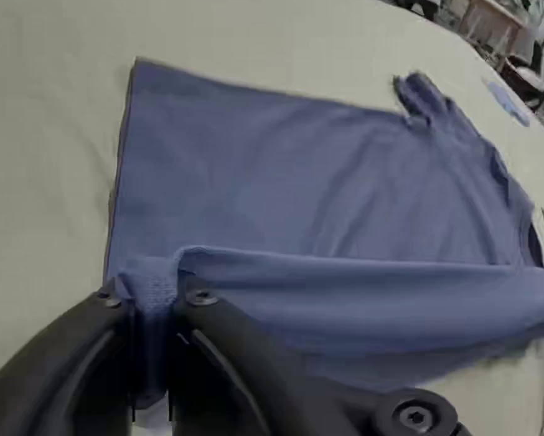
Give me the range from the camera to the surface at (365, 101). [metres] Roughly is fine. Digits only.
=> 0.53
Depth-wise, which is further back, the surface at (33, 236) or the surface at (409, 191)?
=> surface at (409, 191)
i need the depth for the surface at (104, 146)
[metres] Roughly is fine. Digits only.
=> 0.29
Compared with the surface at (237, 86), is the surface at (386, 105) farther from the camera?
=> yes
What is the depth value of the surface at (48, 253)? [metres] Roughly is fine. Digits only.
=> 0.22
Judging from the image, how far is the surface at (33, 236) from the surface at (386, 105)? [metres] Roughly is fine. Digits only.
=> 0.53
